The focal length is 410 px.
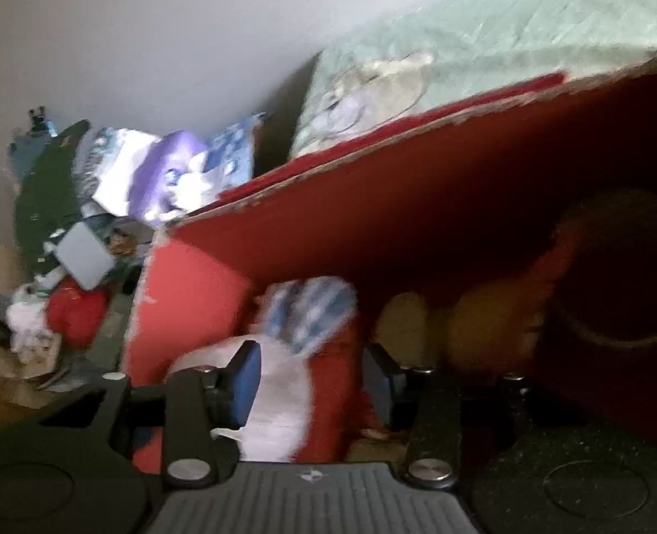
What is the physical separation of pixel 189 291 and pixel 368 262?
4.58 inches

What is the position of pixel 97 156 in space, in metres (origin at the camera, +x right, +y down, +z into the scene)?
(-0.366, -0.173, 0.561)

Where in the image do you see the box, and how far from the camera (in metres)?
(451, 222), 0.208 metres

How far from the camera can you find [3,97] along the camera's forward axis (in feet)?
2.097

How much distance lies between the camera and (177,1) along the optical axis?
1.573 feet

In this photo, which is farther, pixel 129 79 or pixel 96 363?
pixel 129 79

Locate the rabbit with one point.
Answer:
(280, 399)

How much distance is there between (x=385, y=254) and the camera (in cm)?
24.3

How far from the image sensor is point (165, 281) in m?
0.242

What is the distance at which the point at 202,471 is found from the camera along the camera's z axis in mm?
55

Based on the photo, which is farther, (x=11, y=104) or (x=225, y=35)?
(x=11, y=104)

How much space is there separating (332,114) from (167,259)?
10.66 inches

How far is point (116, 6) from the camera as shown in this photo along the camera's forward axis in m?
0.479

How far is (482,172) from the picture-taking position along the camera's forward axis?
17.4cm

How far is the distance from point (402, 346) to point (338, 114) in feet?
0.960

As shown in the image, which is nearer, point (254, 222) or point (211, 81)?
point (254, 222)

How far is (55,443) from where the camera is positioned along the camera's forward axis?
53mm

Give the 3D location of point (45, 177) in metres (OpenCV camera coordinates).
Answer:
(-0.458, -0.141, 0.538)

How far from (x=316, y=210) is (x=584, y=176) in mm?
138
